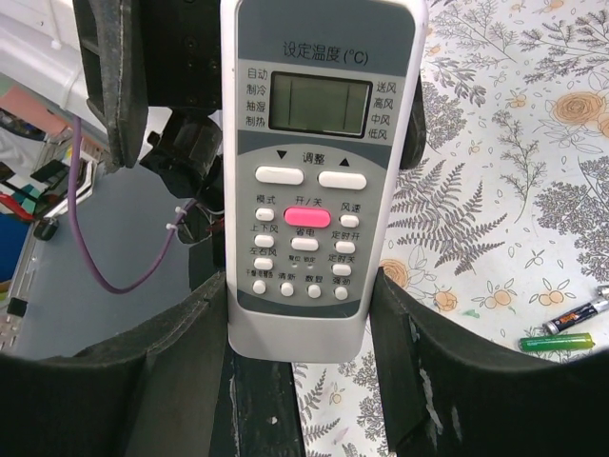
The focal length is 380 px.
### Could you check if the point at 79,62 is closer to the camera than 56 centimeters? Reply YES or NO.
YES

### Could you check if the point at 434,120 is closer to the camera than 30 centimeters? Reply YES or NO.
NO

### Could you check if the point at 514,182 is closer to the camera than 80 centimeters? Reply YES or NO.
YES

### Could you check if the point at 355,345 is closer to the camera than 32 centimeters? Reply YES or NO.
YES

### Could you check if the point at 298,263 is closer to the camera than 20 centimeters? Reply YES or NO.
YES

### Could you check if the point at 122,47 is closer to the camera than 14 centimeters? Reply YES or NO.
YES

